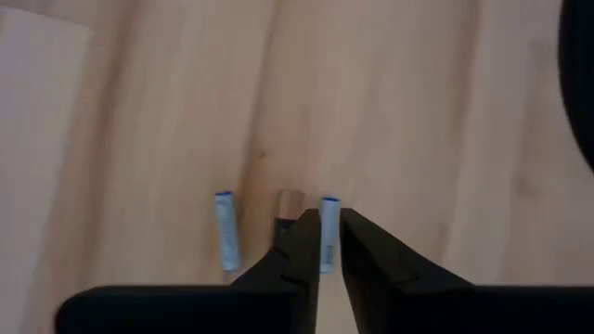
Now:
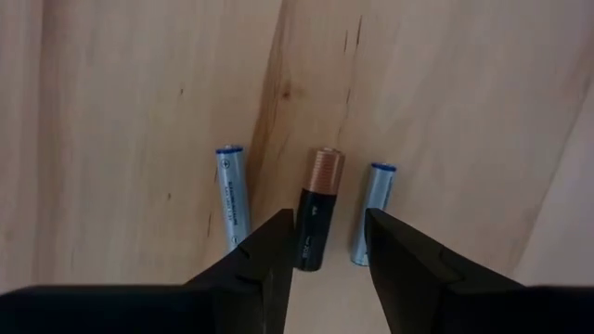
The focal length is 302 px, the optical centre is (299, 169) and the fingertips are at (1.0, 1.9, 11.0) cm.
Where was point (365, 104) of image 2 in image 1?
[314, 158]
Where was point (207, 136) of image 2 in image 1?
[205, 187]
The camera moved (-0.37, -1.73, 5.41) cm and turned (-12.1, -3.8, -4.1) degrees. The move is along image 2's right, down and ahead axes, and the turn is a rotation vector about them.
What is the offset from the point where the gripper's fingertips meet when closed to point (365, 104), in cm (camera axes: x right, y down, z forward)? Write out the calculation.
In image 1: (314, 158)
Lens distortion: small
Corrected for the turn = (314, 158) rotated by (12.1, 3.8, 4.1) degrees = (338, 94)
Parallax in x = 338 - 365 = -27 px
Pixels from centre = 338 - 299 = 39 px
Depth = (focal length * move right - pixels from centre * move ahead) / parallax = (302 * (-0.37) - 39 * 5.41) / (-27) = (-111.74 - 210.99) / (-27) = -322.73 / (-27) = 12.0 cm
Right of the camera = (x - centre x) * depth / focal length = (365 - 299) * 12.0 / 302 = 2.6 cm
Down from the camera = (y - centre y) * depth / focal length = (104 - 169) * 12.0 / 302 = -2.6 cm
Offset = (right, down, depth) - fingertips = (2.6, -2.6, 12.0) - (1.0, 1.9, 11.0) = (1.6, -4.5, 1.0) cm
Is that point where the fingertips would close? no
